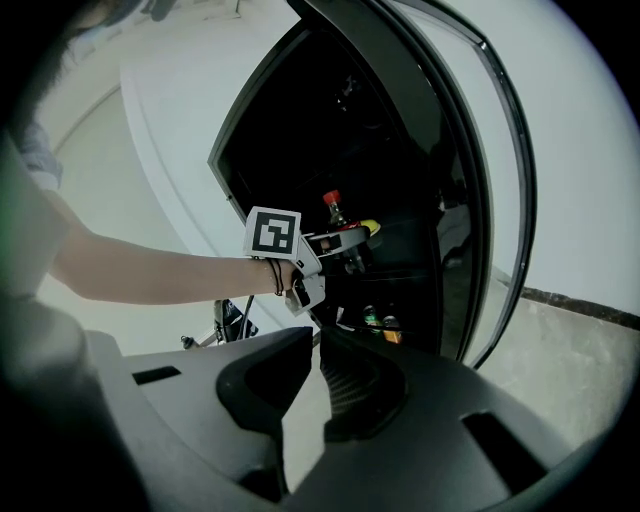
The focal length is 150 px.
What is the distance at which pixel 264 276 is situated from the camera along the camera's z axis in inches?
7.19

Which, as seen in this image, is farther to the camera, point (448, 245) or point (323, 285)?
point (323, 285)

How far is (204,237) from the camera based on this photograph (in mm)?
617

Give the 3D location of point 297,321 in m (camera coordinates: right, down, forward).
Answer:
(-0.143, 0.419, 0.884)

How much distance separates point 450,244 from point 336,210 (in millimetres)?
192

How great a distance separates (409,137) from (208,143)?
0.874m

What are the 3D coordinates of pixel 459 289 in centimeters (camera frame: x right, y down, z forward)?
(14.4, 3.7, 12.2)

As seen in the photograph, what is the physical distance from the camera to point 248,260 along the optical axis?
17.7cm

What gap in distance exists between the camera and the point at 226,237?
0.657 metres

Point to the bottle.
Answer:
[333, 212]

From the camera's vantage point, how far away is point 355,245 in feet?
0.780

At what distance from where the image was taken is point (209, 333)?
855mm

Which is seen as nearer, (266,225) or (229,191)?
(266,225)

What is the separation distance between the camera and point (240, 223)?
2.199 ft

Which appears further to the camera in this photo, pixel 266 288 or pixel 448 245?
pixel 266 288

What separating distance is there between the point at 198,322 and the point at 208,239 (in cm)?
67.0

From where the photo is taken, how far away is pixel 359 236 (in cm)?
23.9

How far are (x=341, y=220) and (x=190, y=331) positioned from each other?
1267mm
